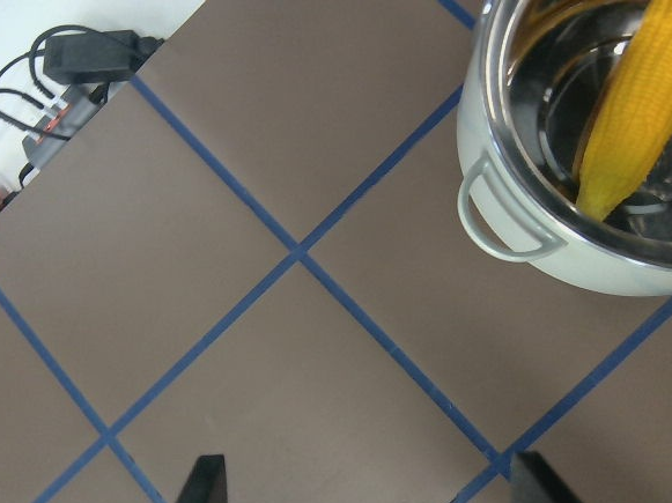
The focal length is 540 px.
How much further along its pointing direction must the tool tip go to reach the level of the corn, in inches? 7.6
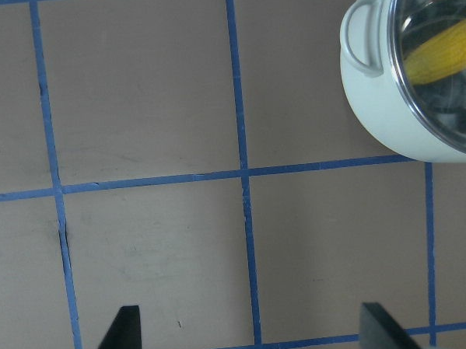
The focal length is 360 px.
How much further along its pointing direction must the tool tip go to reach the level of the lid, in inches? 10.1
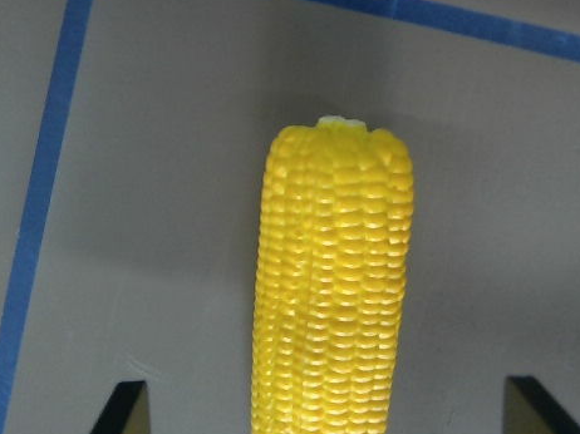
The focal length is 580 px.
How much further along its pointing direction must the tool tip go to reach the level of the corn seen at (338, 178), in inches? 0.9
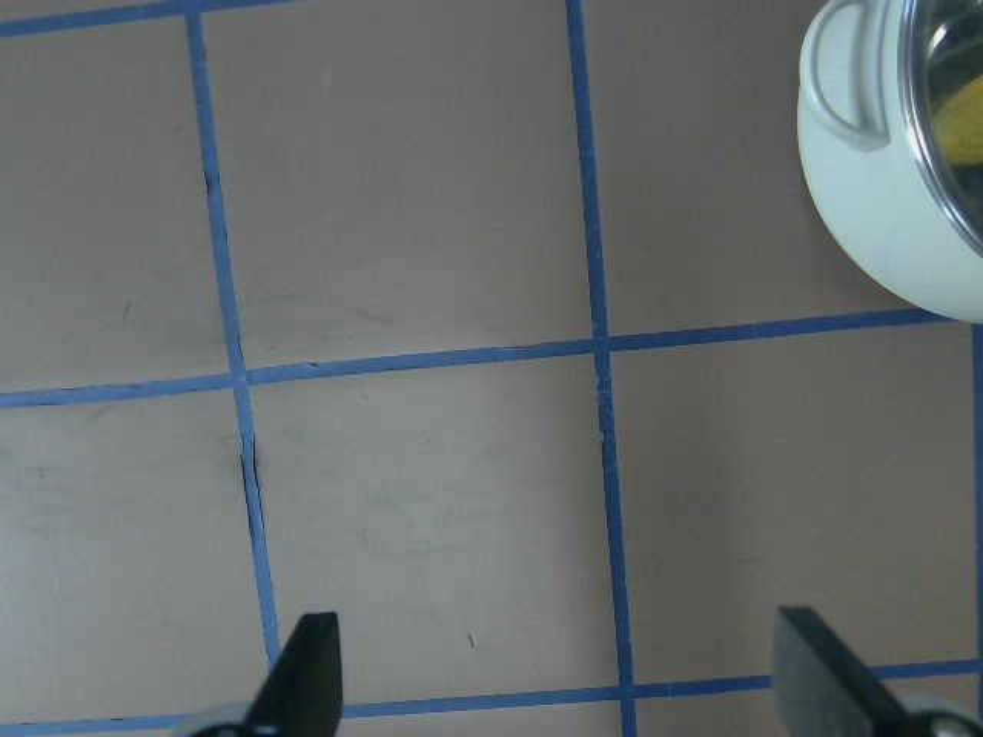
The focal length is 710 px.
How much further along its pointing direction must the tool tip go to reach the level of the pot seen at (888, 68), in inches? 6.8
